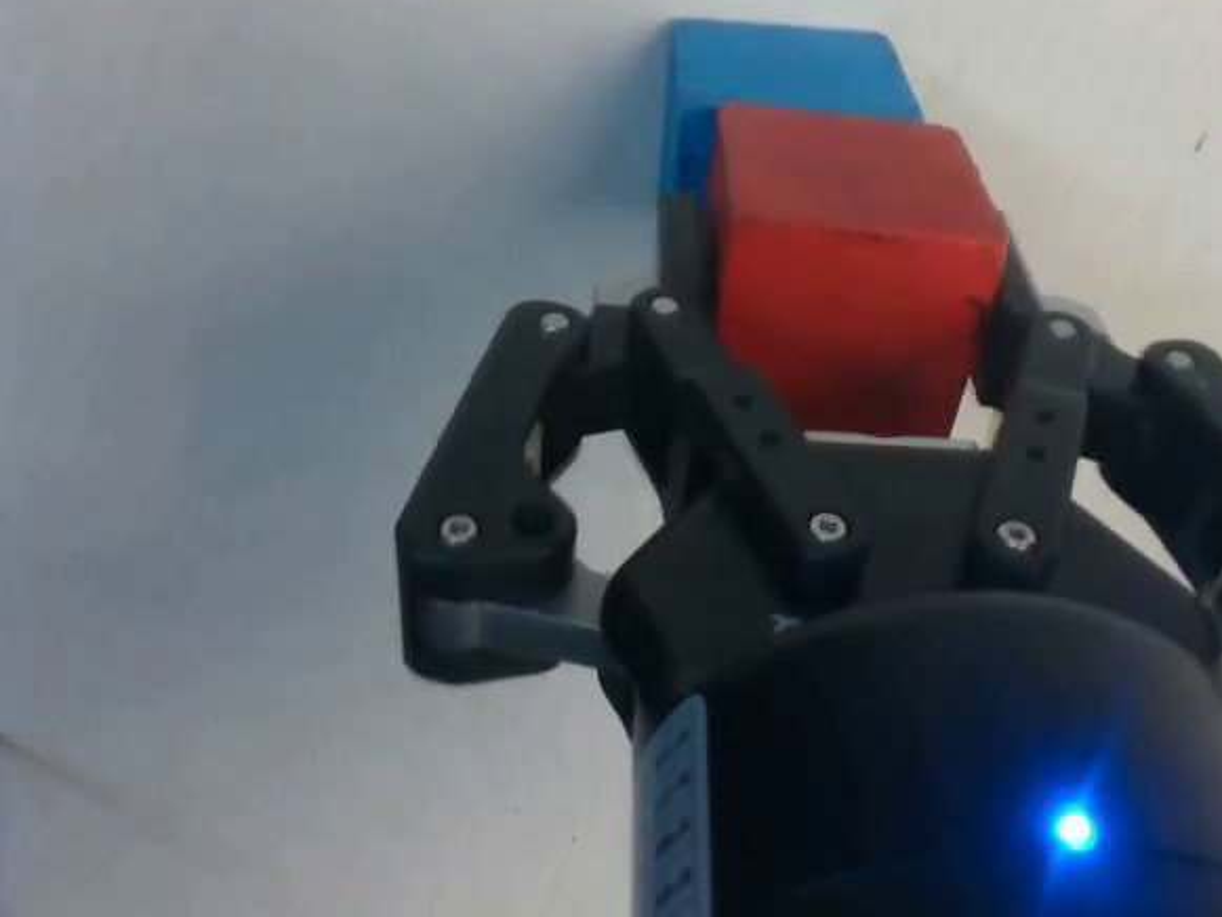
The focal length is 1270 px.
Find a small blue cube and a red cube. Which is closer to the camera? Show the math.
Small blue cube: at (722, 64), depth ≈ 27.4 cm
Red cube: at (863, 228), depth ≈ 20.8 cm
Depths: 20.8 < 27.4
Closer: red cube
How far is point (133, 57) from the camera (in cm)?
29.9
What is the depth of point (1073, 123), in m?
0.312
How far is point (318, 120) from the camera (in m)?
0.309
